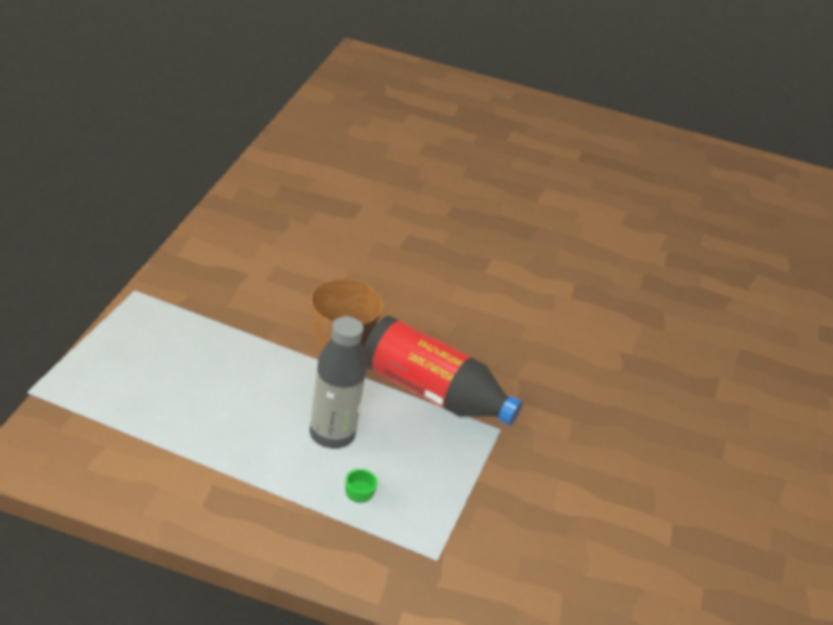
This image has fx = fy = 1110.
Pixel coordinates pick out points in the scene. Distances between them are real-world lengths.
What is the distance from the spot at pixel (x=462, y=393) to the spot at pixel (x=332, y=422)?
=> 0.148 meters.
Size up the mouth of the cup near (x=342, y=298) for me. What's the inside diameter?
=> 0.080 meters.
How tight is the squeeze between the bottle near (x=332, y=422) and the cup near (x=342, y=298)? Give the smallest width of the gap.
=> 0.080 meters.
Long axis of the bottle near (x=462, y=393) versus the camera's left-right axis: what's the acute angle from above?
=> 32°.
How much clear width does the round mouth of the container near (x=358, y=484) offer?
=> 0.028 meters.
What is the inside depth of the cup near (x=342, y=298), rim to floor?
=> 0.061 meters.
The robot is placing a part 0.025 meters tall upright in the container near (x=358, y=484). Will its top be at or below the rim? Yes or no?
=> No.
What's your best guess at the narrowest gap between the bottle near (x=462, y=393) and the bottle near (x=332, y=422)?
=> 0.066 meters.
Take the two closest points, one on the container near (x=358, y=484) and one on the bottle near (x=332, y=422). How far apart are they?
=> 0.046 meters.
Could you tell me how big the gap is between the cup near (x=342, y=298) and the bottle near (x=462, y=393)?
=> 0.007 meters.
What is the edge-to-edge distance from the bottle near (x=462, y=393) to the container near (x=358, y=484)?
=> 0.128 meters.
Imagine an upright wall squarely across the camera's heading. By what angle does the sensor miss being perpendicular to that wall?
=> 52°.
